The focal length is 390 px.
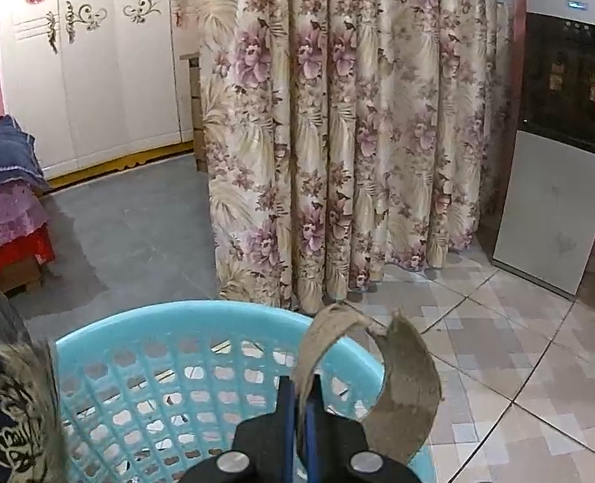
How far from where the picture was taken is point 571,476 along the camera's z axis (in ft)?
1.77

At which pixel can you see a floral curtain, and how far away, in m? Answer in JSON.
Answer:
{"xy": [328, 153], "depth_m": 0.853}

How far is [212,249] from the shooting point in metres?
1.44

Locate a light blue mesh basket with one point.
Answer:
[168,312]

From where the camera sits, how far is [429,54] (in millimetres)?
877

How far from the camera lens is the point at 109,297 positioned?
1159mm

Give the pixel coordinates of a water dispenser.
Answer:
[569,121]

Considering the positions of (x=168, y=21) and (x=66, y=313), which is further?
(x=168, y=21)

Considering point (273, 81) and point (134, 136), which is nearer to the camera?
point (273, 81)

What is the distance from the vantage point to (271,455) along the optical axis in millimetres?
80

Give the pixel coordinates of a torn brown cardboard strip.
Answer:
(404, 375)

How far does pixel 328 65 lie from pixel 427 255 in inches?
25.98

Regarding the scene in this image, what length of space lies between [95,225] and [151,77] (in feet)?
4.34

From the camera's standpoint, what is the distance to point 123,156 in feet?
8.34

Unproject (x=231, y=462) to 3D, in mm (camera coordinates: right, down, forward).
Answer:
(-14, 46, 71)

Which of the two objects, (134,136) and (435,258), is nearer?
(435,258)

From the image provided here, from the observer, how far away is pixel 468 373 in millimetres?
839

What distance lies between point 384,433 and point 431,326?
0.96 meters

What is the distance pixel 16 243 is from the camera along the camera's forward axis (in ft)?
3.48

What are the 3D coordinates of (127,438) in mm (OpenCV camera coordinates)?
(-137, 154, 262)

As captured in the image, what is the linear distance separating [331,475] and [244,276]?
794mm
